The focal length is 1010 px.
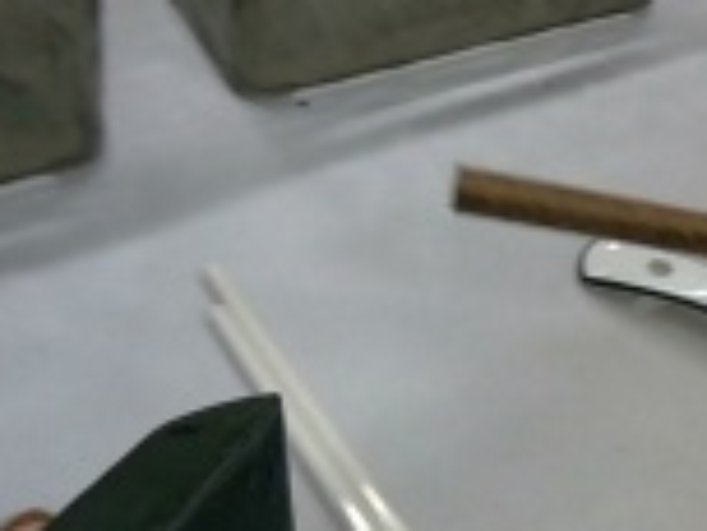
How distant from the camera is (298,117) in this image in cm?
27.6

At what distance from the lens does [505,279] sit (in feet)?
0.842

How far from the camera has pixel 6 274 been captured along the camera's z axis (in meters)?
0.236

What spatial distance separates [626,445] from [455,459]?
0.142 feet

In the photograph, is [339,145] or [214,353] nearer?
[214,353]

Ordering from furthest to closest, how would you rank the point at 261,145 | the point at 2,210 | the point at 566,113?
1. the point at 566,113
2. the point at 261,145
3. the point at 2,210

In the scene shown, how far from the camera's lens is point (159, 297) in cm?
23.8

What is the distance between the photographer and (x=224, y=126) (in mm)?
271

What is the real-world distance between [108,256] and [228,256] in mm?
25

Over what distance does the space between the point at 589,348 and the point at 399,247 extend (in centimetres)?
5.4

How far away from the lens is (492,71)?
11.84 inches

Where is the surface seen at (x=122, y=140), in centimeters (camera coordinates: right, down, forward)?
(-5.2, -2.9, 26.2)

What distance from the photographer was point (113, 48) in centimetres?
27.9

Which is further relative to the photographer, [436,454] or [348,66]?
[348,66]

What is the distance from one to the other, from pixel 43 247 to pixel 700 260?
0.163 meters

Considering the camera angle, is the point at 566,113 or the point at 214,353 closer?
the point at 214,353

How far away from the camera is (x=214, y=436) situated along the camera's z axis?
91 millimetres

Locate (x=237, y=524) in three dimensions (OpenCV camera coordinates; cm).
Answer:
(-0.9, 2.2, 8.6)

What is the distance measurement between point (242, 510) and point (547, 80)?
0.786 feet

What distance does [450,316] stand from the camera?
0.811 feet

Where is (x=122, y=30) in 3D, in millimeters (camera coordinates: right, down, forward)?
(-56, -59, 284)

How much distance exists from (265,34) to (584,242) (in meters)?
0.095

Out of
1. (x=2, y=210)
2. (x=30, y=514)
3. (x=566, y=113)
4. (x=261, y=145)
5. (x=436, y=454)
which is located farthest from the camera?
(x=566, y=113)
